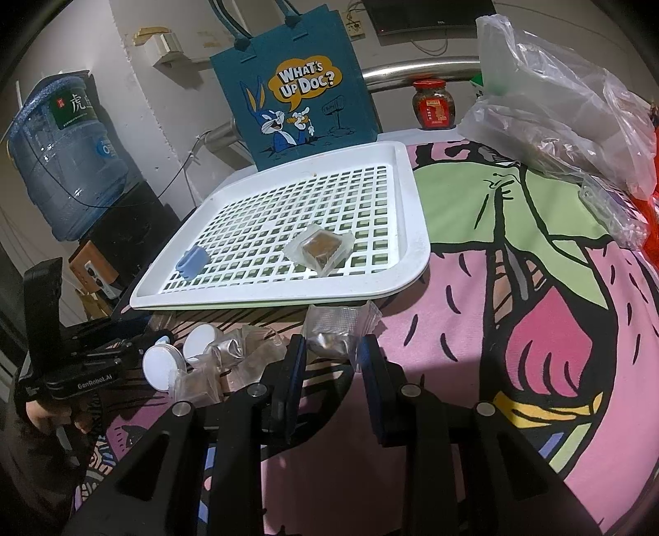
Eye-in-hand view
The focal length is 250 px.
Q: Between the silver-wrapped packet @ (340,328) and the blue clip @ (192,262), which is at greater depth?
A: blue clip
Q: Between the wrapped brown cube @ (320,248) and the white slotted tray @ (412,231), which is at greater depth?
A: wrapped brown cube
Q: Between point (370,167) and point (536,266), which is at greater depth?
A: point (370,167)
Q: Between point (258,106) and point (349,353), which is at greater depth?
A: point (258,106)
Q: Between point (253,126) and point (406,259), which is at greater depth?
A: point (253,126)
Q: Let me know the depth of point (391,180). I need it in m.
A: 0.259
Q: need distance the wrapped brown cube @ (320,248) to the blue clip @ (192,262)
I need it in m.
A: 0.155
